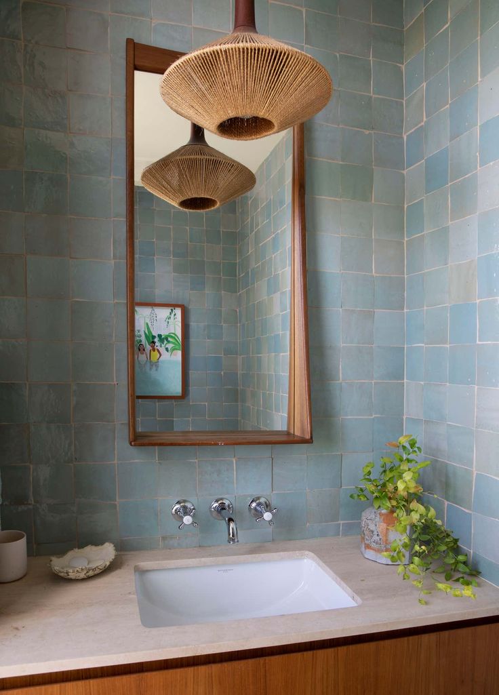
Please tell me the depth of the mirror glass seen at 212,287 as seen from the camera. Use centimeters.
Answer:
approximately 167.7 centimeters
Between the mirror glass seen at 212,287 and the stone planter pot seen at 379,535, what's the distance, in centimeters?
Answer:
approximately 73.9 centimeters
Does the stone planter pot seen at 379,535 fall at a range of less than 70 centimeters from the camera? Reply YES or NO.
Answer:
NO
